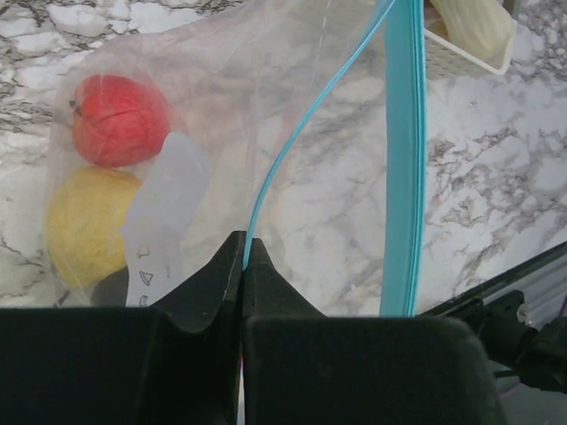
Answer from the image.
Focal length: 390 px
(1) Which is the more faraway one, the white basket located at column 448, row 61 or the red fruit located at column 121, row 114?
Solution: The white basket.
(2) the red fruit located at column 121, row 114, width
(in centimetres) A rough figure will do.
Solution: 6 centimetres.
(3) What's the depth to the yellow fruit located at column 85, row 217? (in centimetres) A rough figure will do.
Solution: 25 centimetres.
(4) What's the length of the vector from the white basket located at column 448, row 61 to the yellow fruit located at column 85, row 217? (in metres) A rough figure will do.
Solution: 0.38 metres.
